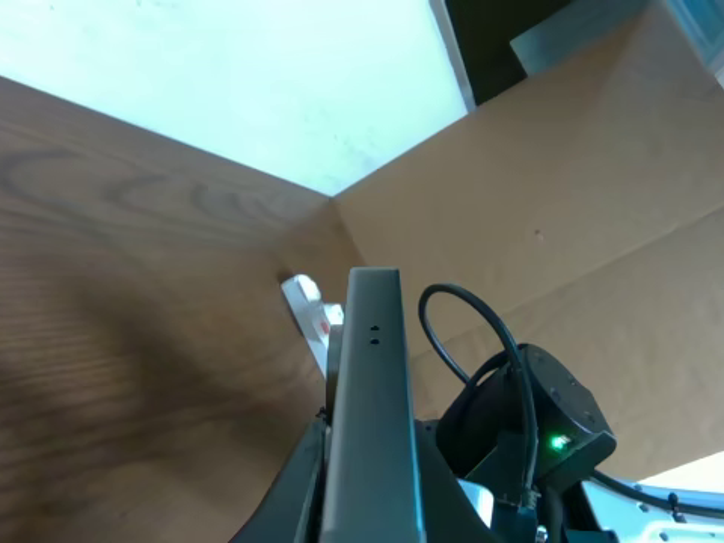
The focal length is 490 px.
1. Find the distance between the cardboard wall located at <604, 227> and the camera. Give it in inches. Return JSON.
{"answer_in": 36.8}
2. Less than 20 inches between the lens and the point at <420, 367>? Return JSON.
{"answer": false}
3. depth from camera for the point at <516, 219>
Give it in inches. Return JSON.
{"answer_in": 39.3}
4. Which is further into the scene, the point at <86, 177> or the point at <353, 83>? Return JSON.
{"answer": "point at <353, 83>"}
5. Give the depth of the point at <338, 119> relative to the camera. Give it in inches. Return JSON.
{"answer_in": 32.0}
